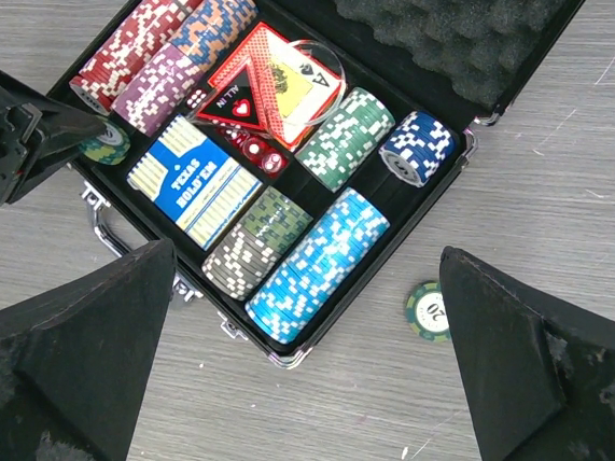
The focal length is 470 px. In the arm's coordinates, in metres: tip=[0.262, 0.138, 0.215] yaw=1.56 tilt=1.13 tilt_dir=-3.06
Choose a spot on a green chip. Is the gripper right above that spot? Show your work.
Green chip: at (425, 310)
Spot straight below the gripper: (357, 288)
Offset right in the picture ≈ 0.045 m
Offset up in the picture ≈ -0.015 m
Picture right, in the arm's axes = (cos(yaw), sin(yaw)) = (cos(1.56), sin(1.56)) = (0.011, 1.000)
Picture up, in the arm's axes = (-sin(yaw), cos(yaw)) = (-1.000, 0.011)
Move = offset right × picture right + offset up × picture up = 0.045 × (0.011, 1.000) + (-0.015) × (-1.000, 0.011) = (0.015, 0.045) m
Target = tip + move = (0.262, 0.138) + (0.015, 0.045) = (0.277, 0.183) m
Length of the move = √(0.015² + 0.045²) = 0.047 m
Lined up (within 0.02 m)? 0.047 ≥ 0.02, so no
